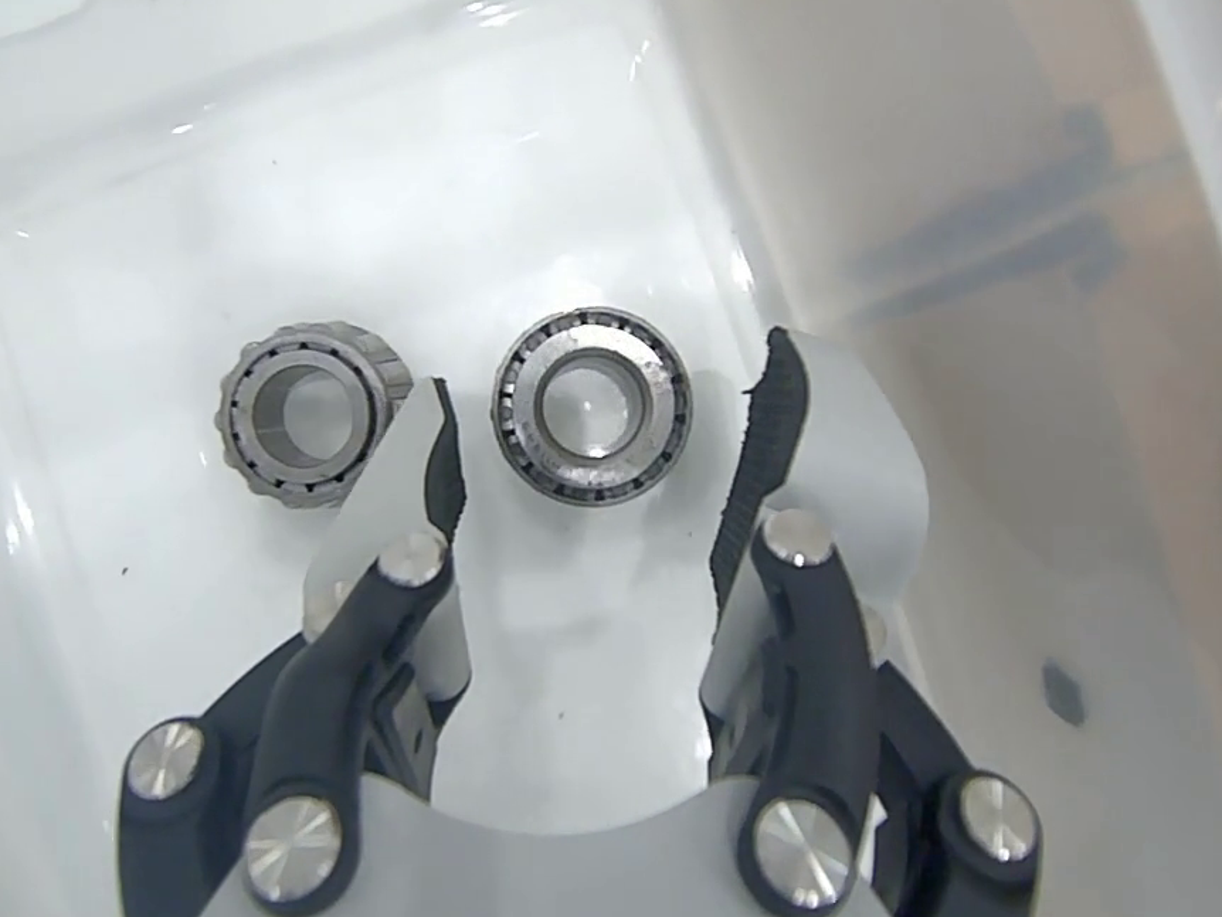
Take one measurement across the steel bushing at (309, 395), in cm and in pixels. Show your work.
True size ≈ 3.6 cm
Edges: (252, 489), (353, 325)
Apparent size = √((353 − 252)² + (489 − 325)²) = 193 px
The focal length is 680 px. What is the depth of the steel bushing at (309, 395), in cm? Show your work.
Distance from the camera = focal length × true size ÷ apparent size = 680 × 3.6 ÷ 193 = 12.7 cm
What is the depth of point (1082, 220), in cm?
6.7
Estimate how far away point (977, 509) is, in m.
0.102
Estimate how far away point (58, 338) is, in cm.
14.3
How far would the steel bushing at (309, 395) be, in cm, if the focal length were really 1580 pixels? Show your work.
Distance from the camera = focal length × true size ÷ apparent size = 1580 × 3.6 ÷ 193 = 29.5 cm
